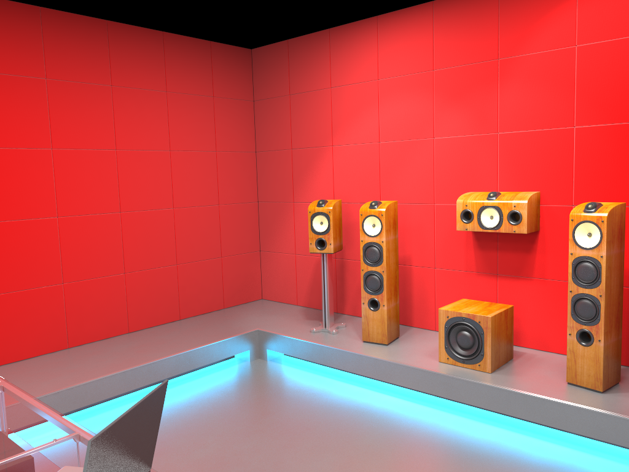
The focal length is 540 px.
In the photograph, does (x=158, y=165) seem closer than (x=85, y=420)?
No

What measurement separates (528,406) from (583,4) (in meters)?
2.44

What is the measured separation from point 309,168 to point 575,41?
7.81 feet

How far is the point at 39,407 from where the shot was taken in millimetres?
1979

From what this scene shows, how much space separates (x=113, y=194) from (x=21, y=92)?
0.97m

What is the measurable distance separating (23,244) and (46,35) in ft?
4.92

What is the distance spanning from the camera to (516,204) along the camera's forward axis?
353cm

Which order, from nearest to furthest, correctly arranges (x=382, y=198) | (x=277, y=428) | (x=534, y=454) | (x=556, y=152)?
(x=534, y=454), (x=277, y=428), (x=556, y=152), (x=382, y=198)

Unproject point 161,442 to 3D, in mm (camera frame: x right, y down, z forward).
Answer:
(-876, 1186, 3127)

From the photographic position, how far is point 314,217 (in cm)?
425

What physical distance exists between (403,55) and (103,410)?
11.0ft

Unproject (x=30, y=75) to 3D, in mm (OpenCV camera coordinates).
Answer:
(-2003, -1132, 3840)

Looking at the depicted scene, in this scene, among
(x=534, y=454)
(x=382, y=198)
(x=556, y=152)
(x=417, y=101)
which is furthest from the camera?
(x=382, y=198)

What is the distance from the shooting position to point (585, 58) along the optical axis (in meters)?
3.38

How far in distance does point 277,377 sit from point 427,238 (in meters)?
1.57

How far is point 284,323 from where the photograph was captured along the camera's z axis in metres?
4.66

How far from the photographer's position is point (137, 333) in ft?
14.8

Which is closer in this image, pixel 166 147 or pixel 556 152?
pixel 556 152

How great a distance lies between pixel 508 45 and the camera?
3682mm

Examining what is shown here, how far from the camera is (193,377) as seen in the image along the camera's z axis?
414cm

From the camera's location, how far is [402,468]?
2.78m

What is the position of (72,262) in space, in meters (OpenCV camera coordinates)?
(-1.84, 0.20, 4.13)

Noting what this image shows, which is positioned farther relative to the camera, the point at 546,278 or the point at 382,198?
the point at 382,198
